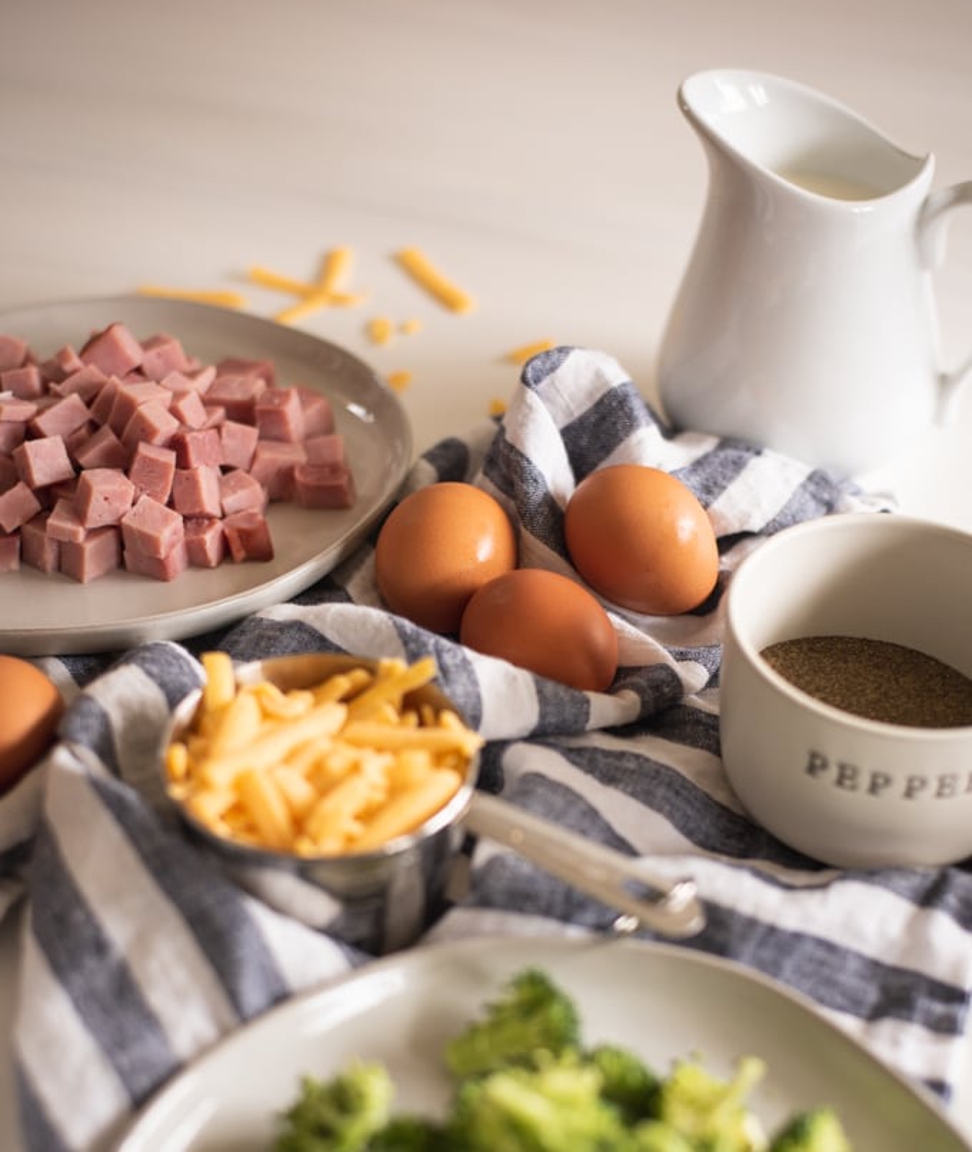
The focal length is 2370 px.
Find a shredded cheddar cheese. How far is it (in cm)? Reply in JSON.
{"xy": [312, 290], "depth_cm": 92.1}
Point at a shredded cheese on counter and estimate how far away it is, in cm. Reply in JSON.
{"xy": [433, 280], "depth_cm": 93.3}
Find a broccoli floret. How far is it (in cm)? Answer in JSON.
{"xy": [516, 1028], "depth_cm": 58.4}
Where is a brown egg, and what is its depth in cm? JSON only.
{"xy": [442, 552], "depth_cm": 71.9}
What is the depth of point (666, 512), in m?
0.721
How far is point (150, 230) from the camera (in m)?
0.965
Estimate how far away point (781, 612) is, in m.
0.691
